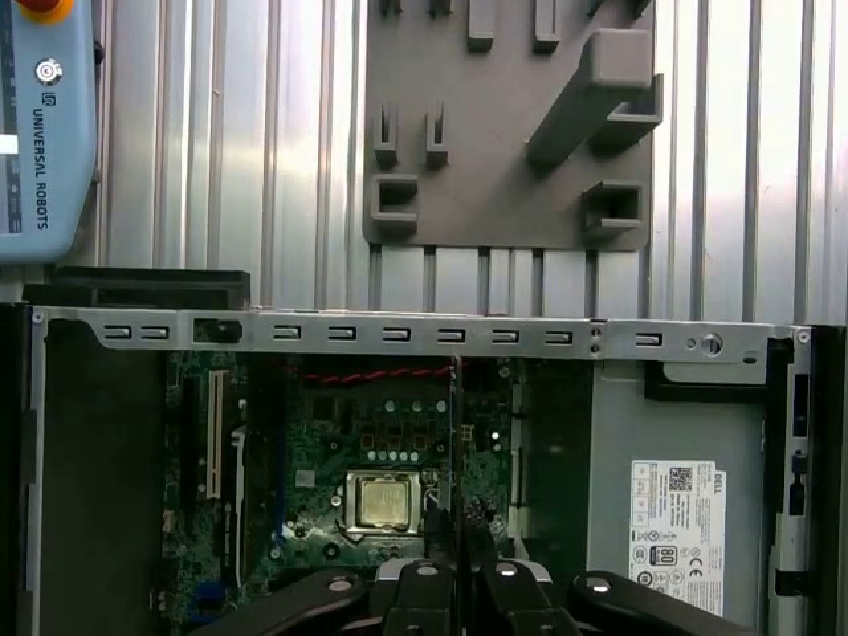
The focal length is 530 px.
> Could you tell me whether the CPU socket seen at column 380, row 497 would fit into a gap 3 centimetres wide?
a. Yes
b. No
b. No
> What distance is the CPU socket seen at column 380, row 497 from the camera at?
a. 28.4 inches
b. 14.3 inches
b. 14.3 inches
